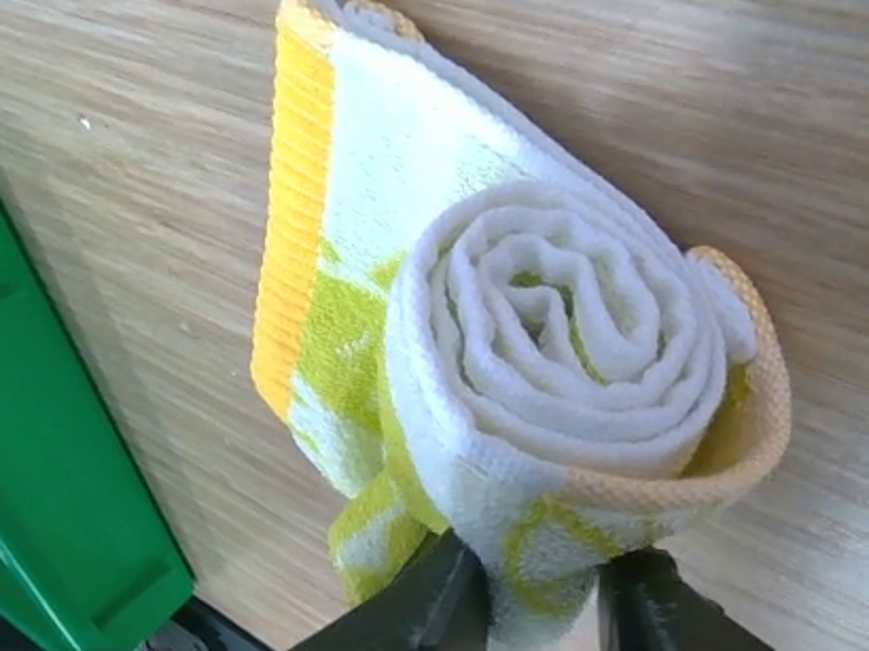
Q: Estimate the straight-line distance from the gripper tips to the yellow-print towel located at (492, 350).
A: 1.9 in
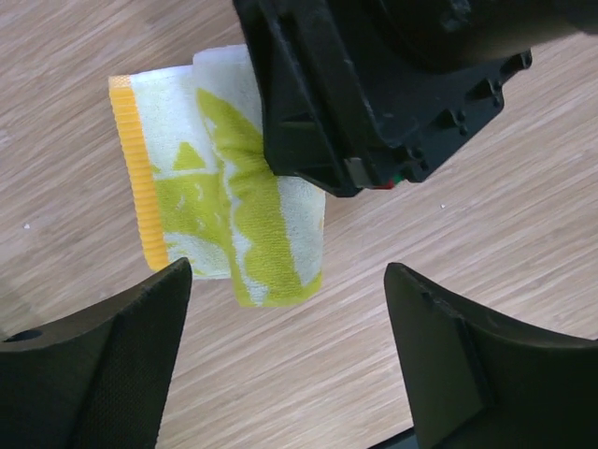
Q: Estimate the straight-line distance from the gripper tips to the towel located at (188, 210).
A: 3.8 in
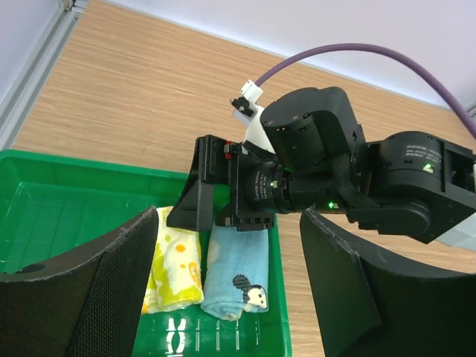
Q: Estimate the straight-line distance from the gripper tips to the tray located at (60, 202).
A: 13.8 in
